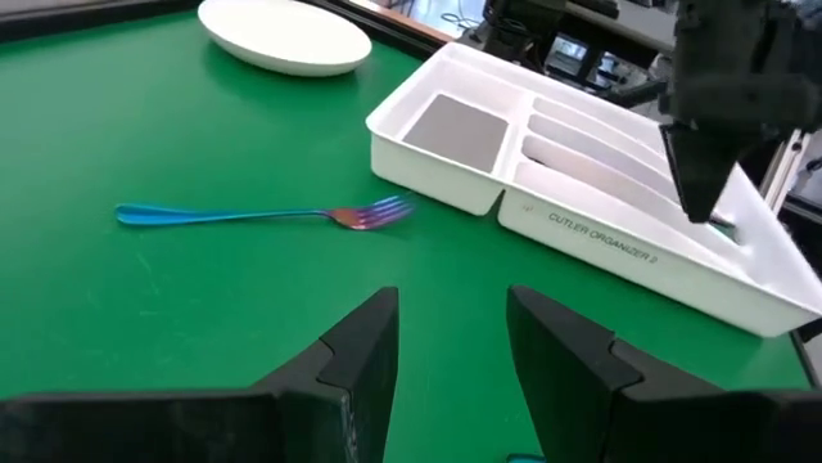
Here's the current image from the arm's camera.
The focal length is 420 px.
Seen from the wrist camera, the fork at column 258, row 216 is offset from the fingertips by 5 inches left.
The remaining forward travel before the fingers are even with the fork at column 258, row 216 is 7 inches.
